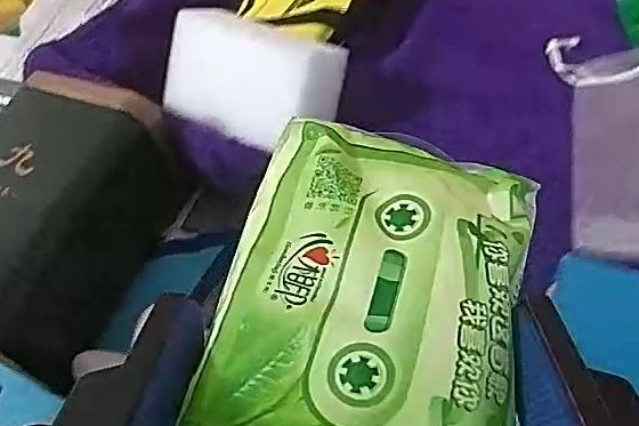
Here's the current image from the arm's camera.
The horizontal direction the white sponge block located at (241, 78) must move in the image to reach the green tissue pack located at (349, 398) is right.
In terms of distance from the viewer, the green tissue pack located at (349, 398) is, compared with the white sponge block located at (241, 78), closer.
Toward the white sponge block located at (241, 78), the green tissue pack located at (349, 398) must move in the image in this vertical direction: up.
